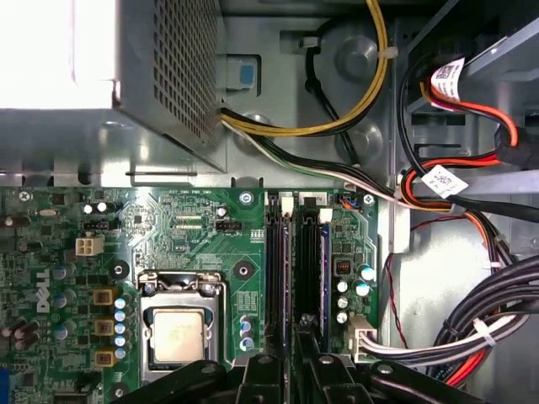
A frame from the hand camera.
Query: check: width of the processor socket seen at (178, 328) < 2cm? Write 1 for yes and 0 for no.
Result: 0
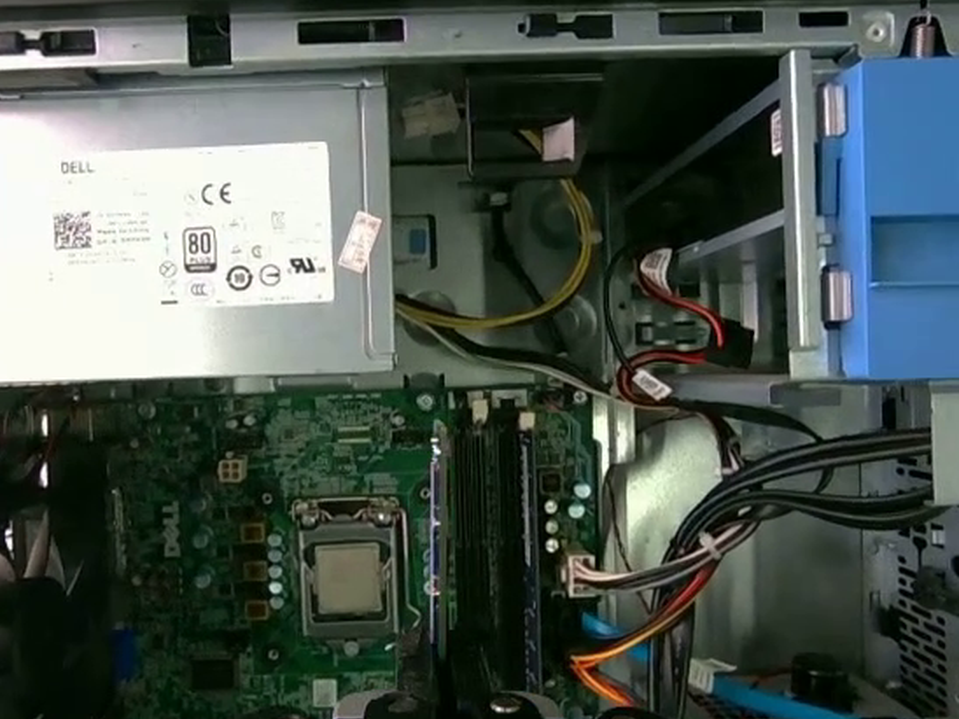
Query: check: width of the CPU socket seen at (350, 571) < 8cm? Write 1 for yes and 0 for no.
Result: 1
